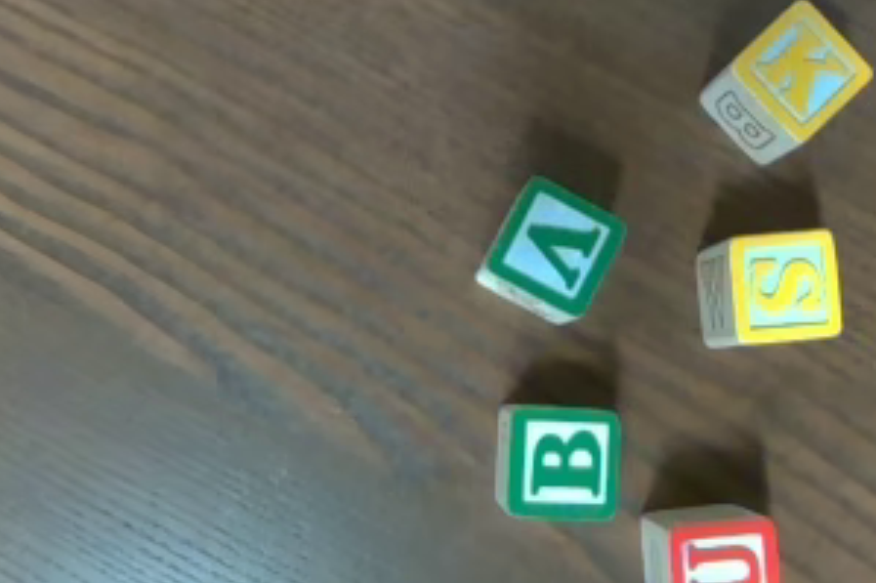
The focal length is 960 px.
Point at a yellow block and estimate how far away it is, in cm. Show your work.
Pixel: (804, 71)
Endpoints: (764, 33), (839, 108)
Apparent size = √((839 - 764)² + (108 - 33)²) = 106 px
True size ≈ 2.9 cm
Depth = focal length × true size / apparent size = 960 × 2.9 / 106 = 26.3 cm
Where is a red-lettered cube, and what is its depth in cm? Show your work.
Pixel: (713, 558)
Endpoints: (644, 575), (779, 566)
Apparent size = √((779 - 644)² + (575 - 566)²) = 135 px
True size ≈ 3.7 cm
Depth = focal length × true size / apparent size = 960 × 3.7 / 135 = 26.3 cm
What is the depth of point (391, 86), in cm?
29.2
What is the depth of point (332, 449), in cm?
29.0
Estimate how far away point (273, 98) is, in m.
0.291
